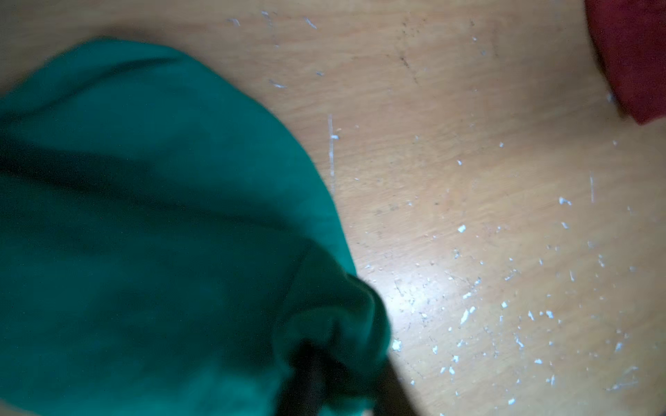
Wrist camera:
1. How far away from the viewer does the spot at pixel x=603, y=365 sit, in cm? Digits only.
27.8
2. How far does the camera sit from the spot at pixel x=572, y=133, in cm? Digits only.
23.9
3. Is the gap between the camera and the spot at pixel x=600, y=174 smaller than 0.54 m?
yes
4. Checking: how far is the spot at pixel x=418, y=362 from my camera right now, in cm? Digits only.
22.2
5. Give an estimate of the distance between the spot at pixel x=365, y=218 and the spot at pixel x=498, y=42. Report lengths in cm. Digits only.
19.4
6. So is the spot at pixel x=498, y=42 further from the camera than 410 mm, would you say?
no
